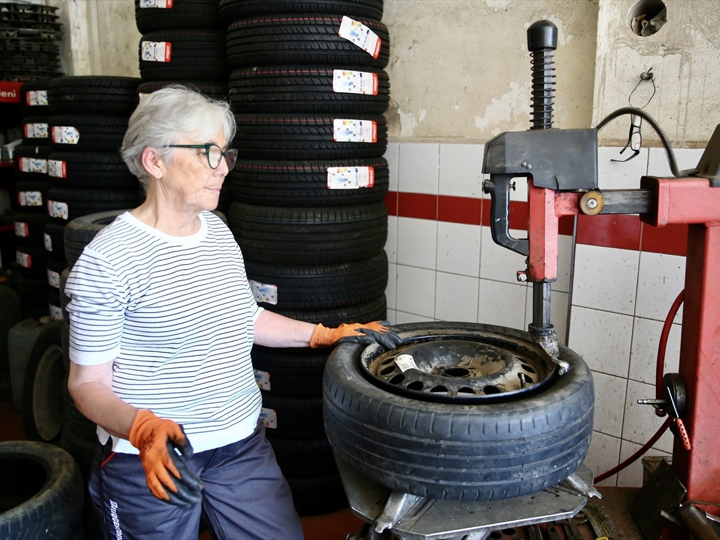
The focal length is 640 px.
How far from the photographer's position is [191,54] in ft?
9.97

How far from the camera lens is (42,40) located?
4.74m

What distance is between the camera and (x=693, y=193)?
1.48m

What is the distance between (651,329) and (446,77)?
1.40 metres

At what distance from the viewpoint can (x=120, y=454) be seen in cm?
168

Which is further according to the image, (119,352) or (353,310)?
(353,310)

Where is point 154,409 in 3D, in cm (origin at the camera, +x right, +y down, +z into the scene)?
(-54, 37, 167)

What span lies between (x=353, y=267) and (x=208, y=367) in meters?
1.17

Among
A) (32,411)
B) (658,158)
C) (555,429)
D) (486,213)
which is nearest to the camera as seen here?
(555,429)

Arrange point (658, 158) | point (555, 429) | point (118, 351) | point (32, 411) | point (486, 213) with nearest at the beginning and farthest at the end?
1. point (555, 429)
2. point (118, 351)
3. point (658, 158)
4. point (486, 213)
5. point (32, 411)

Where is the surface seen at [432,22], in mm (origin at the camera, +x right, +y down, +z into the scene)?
(331, -1129, 2906)

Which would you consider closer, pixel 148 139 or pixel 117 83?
pixel 148 139

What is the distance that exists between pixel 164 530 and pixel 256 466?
30cm

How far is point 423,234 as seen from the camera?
3.08 meters

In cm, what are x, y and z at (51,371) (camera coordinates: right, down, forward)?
(-167, 55, 345)

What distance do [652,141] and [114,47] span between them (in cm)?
385

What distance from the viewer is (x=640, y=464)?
2.51 meters

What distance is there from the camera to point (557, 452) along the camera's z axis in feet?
4.34

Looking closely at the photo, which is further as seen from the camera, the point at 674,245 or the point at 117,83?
the point at 117,83

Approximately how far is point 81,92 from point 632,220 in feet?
9.31

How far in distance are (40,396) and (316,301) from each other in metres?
1.75

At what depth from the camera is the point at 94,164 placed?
11.4 ft

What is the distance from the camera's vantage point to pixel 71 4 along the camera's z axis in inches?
186
